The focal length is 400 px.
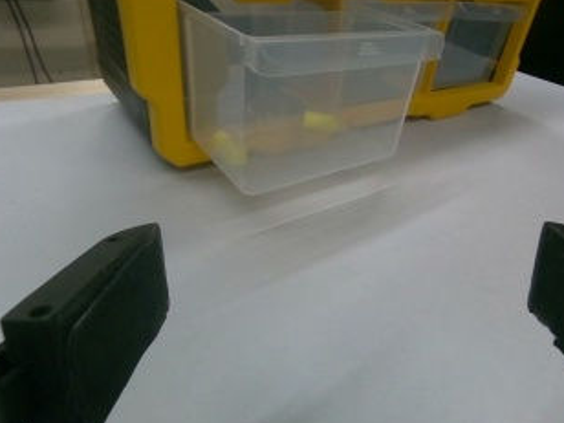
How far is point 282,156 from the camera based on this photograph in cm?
21.1

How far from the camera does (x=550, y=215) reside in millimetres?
265

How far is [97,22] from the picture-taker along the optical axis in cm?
29.4

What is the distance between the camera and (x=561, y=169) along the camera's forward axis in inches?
12.75

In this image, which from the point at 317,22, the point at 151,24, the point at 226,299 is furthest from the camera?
the point at 317,22

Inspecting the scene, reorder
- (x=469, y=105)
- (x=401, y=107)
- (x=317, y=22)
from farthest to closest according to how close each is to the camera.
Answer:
(x=469, y=105)
(x=317, y=22)
(x=401, y=107)

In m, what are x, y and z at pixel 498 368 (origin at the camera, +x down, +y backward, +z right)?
(0.068, -0.166, 0.094)

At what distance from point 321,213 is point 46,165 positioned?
180 mm

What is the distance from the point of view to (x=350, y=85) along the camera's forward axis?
0.205m

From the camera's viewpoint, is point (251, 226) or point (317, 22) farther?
point (317, 22)

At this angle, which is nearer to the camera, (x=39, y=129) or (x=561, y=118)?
(x=39, y=129)

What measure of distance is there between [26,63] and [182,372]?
138.2cm

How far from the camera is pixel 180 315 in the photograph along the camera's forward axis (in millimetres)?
177

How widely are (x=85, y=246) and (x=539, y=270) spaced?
0.199 meters

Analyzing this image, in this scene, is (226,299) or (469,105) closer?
(226,299)

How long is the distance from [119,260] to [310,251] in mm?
148

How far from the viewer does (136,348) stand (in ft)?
0.263

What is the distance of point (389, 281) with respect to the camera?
0.203 m

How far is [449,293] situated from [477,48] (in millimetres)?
305

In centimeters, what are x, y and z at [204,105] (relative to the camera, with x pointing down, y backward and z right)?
(-5.9, -22.3, -4.3)

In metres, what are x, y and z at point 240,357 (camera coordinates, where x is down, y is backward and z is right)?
(0.060, -0.162, -0.017)

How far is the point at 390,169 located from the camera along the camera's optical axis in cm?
29.8

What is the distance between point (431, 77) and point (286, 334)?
29.5 cm
